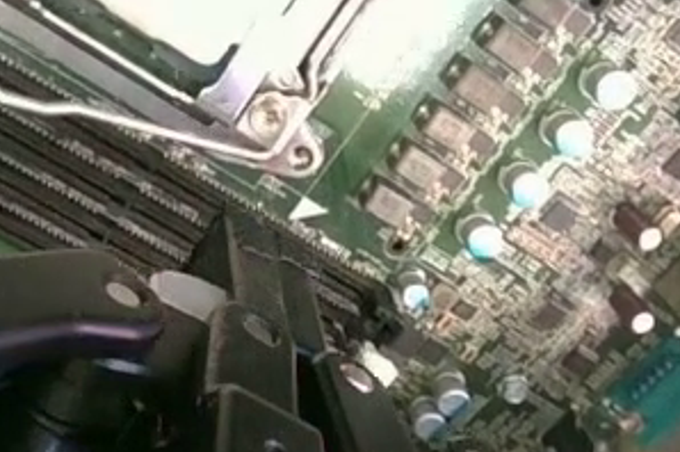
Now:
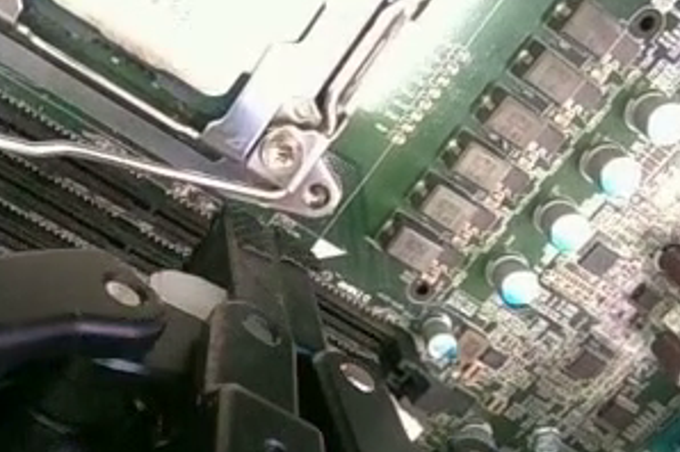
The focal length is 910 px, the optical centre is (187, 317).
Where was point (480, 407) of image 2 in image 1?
[453, 357]
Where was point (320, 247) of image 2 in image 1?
[304, 206]
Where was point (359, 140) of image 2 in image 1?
[338, 106]
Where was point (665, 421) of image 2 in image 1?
[624, 369]
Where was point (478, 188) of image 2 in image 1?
[446, 150]
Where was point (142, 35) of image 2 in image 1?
[142, 10]
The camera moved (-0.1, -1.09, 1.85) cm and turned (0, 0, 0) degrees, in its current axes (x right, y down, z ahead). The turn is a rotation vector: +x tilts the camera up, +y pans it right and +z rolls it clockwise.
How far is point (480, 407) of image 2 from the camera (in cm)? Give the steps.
Match in image 1: (453, 357)
Lens distortion: small
With the camera's turn undone = (453, 357) rotated by (0, 0, 0) degrees = (453, 357)
Shift in y = 357 - 407 = -50 px
Pixels from centre = 357 - 317 = 40 px
Depth = (focal length × move down - pixels from centre × move ahead) / shift = (910 × (-1.09) - 40 × 1.85) / (-50) = (-991.9 - 74) / (-50) = -1065.9 / (-50) = 21.3 cm
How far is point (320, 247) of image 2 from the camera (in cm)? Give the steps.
Match in image 1: (304, 206)
Lens distortion: small
With the camera's turn undone = (304, 206) rotated by (0, 0, 0) degrees = (304, 206)
Shift in y = 206 - 247 = -41 px
Pixels from centre = 206 - 317 = -111 px
Depth = (focal length × move down - pixels from centre × move ahead) / shift = (910 × (-1.09) - (-111) × 1.85) / (-41) = (-991.9 - (-205.35)) / (-41) = -786.55 / (-41) = 19.2 cm
